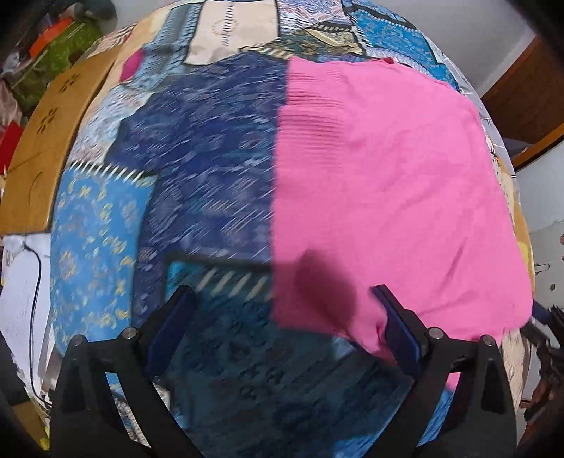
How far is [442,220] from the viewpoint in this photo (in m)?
0.132

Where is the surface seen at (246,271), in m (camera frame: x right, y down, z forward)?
(-0.021, 0.026, 0.122)

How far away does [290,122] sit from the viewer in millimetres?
148

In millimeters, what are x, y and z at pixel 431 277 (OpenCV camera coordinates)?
(97, 33, 114)

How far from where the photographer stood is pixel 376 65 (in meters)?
0.198

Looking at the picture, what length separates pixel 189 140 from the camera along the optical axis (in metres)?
0.162

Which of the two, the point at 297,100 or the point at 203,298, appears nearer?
the point at 203,298

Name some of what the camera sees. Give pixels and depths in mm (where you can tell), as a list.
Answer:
- bedspread [197,183]: 141 mm
- pink knit garment [381,197]: 136 mm
- wooden board [46,141]

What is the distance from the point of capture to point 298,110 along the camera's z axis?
0.149 meters

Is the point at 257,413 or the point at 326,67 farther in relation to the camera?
the point at 326,67

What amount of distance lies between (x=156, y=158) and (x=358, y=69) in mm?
230

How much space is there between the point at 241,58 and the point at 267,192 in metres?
0.193

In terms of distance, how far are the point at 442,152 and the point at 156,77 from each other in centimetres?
38.4

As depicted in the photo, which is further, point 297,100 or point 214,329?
point 297,100

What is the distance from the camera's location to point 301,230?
12.8 centimetres

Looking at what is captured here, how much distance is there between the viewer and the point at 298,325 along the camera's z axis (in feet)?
0.361

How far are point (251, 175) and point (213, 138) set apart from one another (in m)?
0.052

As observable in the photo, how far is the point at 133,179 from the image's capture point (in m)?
0.172
